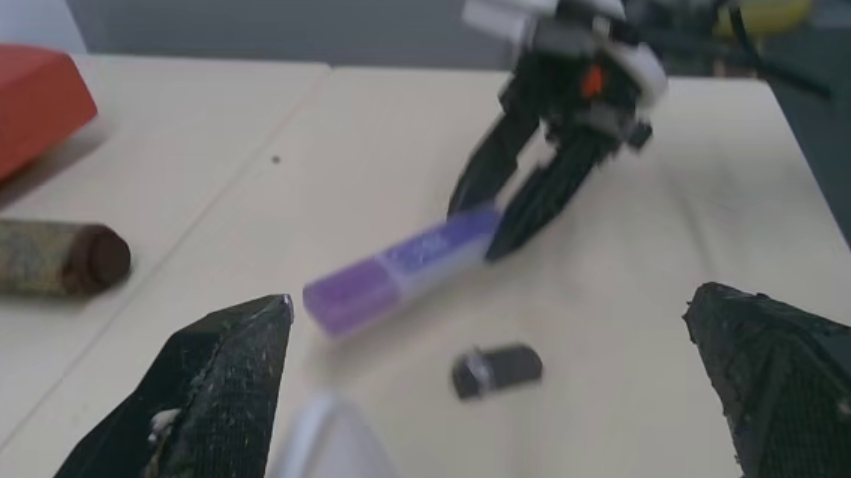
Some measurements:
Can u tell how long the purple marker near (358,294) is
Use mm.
101mm.
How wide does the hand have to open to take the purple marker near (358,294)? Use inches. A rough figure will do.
1in.
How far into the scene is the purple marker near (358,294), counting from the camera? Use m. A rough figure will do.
0.28m.
